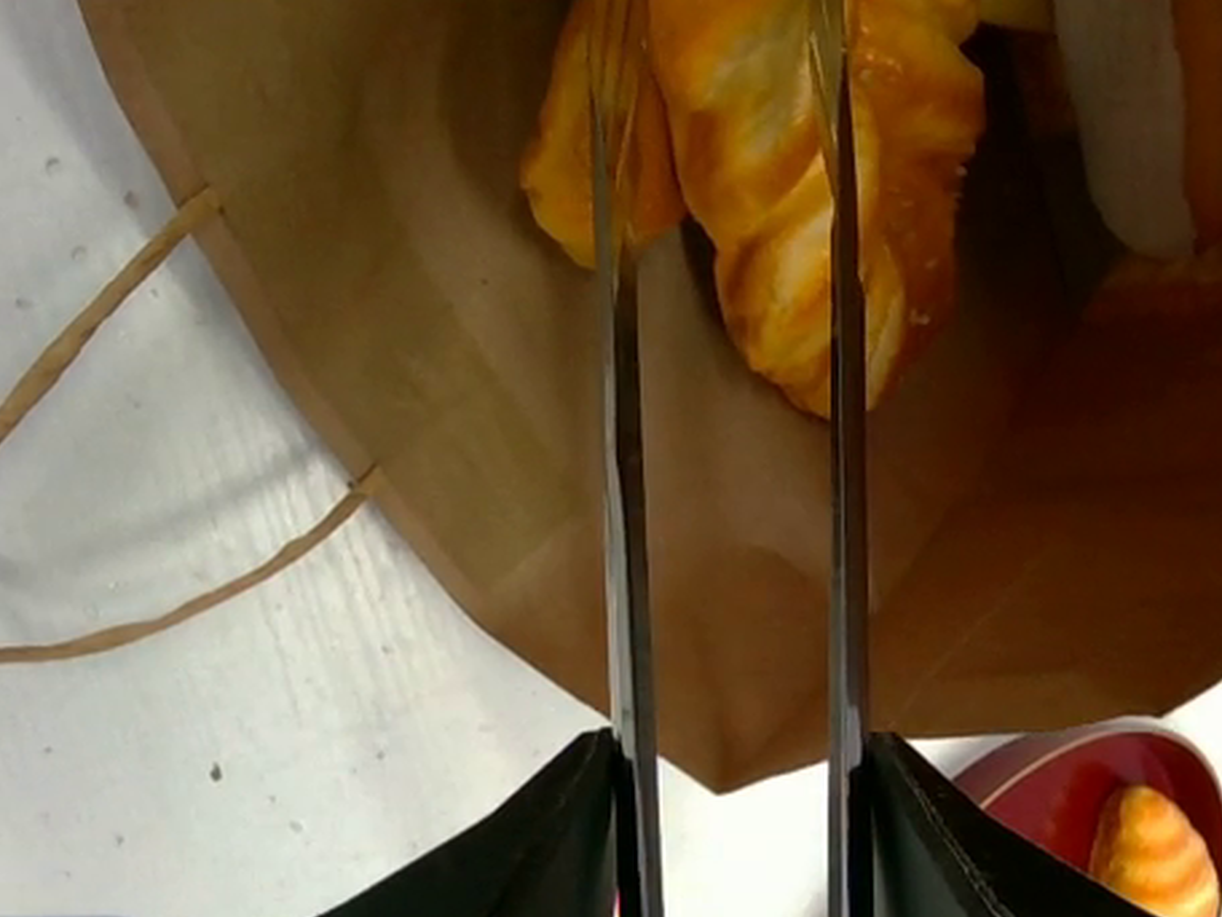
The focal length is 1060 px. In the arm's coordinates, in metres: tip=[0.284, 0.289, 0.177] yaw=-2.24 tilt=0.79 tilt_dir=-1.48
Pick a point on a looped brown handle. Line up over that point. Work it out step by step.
Looped brown handle: pixel (54, 363)
Spot straight below the gripper: (406, 464)
Offset right in the image: about -0.066 m
Offset up in the image: about 0.028 m
Image right, in the arm's axes = (cos(yaw), sin(yaw)) = (cos(-2.24), sin(-2.24)) = (-0.620, -0.784)
Image up, in the arm's axes = (-sin(yaw), cos(yaw)) = (0.784, -0.620)
Move = offset right * image right + offset up * image up = -0.066 * (-0.620, -0.784) + 0.028 * (0.784, -0.620) = (0.063, 0.034) m
New position = tip + move = (0.284, 0.289) + (0.063, 0.034) = (0.347, 0.323) m
Length of the move = sqrt(0.063^2 + 0.034^2) = 0.072 m
Lined up to begin with (within 0.02 m)? 0.072 >= 0.02, so no
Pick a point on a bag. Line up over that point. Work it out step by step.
Bag: pixel (1054, 540)
Spot straight below the gripper: (406, 464)
Offset right in the image: about 0.137 m
Offset up in the image: about -0.023 m
Image right, in the arm's axes = (cos(yaw), sin(yaw)) = (cos(-2.24), sin(-2.24)) = (-0.620, -0.784)
Image up, in the arm's axes = (-sin(yaw), cos(yaw)) = (0.784, -0.620)
Move = offset right * image right + offset up * image up = 0.137 * (-0.620, -0.784) + (-0.023) * (0.784, -0.620) = (-0.103, -0.093) m
New position = tip + move = (0.284, 0.289) + (-0.103, -0.093) = (0.181, 0.196) m
Length of the move = sqrt((-0.103)^2 + (-0.093)^2) = 0.139 m
Lined up to begin with (within 0.02 m)? 0.139 >= 0.02, so no
